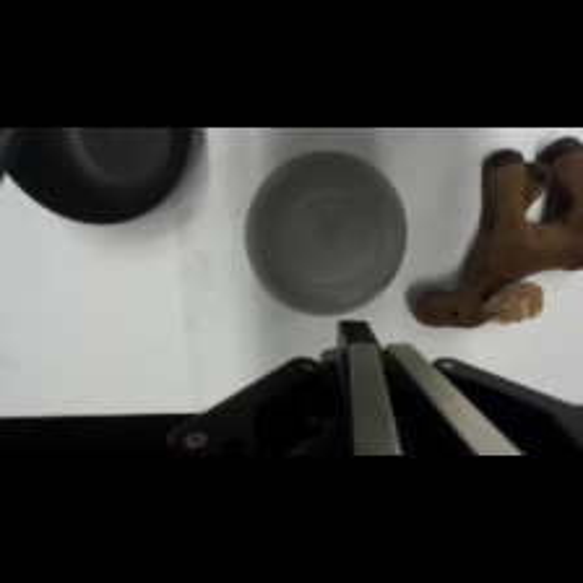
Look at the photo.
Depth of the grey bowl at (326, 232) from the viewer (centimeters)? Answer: That's 28.9 centimeters.
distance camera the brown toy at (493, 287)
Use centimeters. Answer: Somewhere near 31.9 centimeters.
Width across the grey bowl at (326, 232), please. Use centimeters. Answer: Just about 16.0 centimeters.
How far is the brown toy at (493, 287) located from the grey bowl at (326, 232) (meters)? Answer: Close to 0.181 meters.
